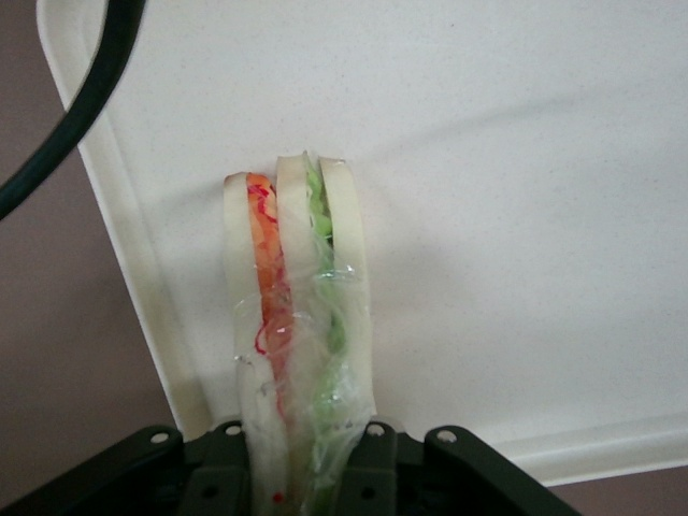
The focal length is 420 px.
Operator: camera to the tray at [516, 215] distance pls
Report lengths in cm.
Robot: 17.9 centimetres
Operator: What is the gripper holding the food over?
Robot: The gripper is holding the food over a white tray.
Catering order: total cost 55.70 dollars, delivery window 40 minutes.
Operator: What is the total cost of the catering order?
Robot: The total cost of the catering order is 55.70 dollars.
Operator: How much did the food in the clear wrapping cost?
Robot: Can't tell from the photo.
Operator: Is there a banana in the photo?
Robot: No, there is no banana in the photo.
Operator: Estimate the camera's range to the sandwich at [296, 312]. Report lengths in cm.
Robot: 12.0 centimetres
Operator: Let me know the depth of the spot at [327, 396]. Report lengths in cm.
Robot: 11.0 centimetres
